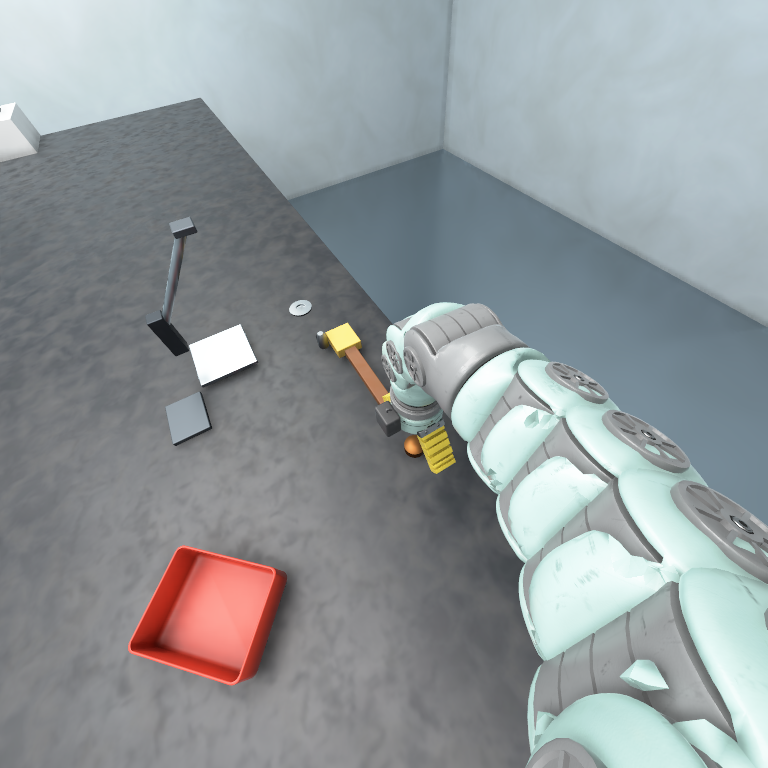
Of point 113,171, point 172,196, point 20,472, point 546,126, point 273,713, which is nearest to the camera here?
point 273,713

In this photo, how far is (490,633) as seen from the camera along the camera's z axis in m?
0.43

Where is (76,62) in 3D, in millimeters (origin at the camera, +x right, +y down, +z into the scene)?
(-1748, -1828, 1906)

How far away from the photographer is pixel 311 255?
0.93 meters

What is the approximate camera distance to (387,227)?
8.615 feet

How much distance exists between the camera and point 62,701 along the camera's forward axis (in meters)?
0.42

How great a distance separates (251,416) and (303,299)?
33.4 cm

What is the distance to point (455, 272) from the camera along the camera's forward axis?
2254 millimetres

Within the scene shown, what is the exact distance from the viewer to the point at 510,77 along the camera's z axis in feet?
8.02

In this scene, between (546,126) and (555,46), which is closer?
(555,46)

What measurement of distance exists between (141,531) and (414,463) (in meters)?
0.45

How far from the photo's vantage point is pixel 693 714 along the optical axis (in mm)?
75

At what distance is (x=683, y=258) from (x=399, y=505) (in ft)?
8.17

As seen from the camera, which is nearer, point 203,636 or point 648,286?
point 203,636

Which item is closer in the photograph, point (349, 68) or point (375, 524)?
point (375, 524)

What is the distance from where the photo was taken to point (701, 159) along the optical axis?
174.4 cm

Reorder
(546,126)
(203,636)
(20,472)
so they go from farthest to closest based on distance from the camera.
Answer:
1. (546,126)
2. (20,472)
3. (203,636)

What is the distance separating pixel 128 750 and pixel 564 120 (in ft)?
10.66

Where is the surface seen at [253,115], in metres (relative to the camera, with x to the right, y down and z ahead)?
(-0.958, -1.970, 2.460)

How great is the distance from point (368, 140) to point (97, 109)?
1.92m

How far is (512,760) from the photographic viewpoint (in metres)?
0.37

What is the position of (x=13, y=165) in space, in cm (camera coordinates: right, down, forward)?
(-163.3, -96.3, 147.8)

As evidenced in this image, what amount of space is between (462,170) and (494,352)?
3529 mm
